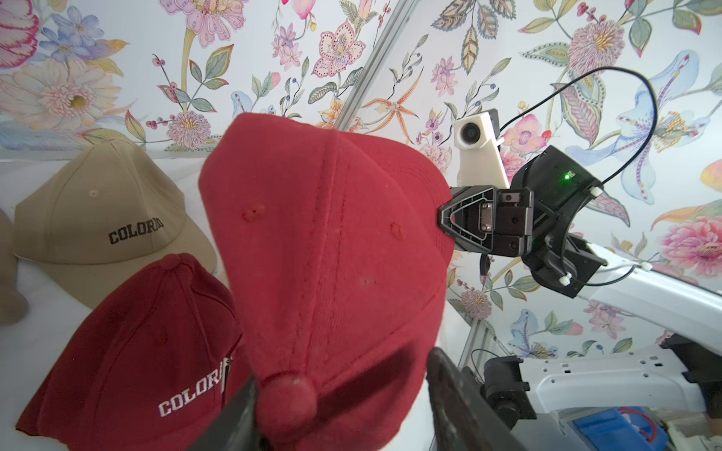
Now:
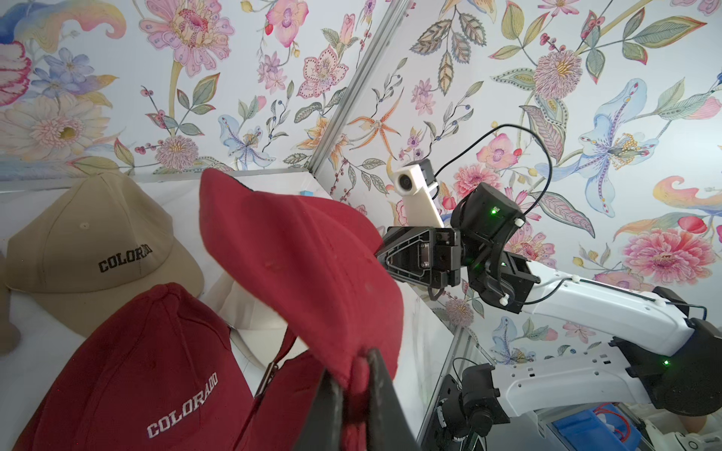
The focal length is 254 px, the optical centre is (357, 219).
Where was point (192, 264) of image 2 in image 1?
[204, 241]
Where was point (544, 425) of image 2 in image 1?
[564, 423]
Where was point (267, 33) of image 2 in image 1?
[284, 2]
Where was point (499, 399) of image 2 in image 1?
[528, 394]
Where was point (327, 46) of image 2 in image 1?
[344, 20]
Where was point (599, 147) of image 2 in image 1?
[639, 128]
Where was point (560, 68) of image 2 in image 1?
[599, 41]
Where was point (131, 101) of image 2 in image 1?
[142, 71]
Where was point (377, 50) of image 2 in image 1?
[396, 27]
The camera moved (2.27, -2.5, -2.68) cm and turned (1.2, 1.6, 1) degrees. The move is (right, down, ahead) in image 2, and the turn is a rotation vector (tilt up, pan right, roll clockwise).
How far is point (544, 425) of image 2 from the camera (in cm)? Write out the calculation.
Match in image 1: (564, 423)
Lens distortion: small, but non-square pixels can throw off triangulation
Depth by eye ≈ 70.1 cm
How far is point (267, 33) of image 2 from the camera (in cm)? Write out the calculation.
Match in image 1: (284, 2)
Lens distortion: small, but non-square pixels can throw off triangulation
Depth by eye ≈ 55.8 cm
